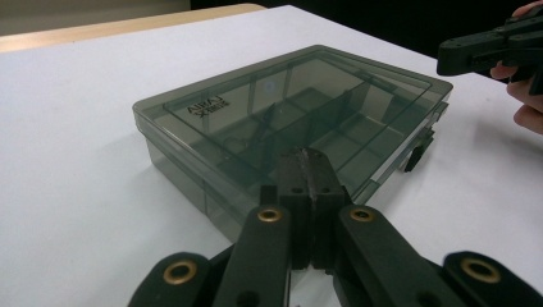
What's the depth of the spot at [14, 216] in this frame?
6.0 in
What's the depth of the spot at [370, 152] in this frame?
9.3 in
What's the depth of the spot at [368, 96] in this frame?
10.5 in
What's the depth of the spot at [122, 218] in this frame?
6.3 in
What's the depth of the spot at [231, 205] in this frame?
5.3 in
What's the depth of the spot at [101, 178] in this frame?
7.1 in
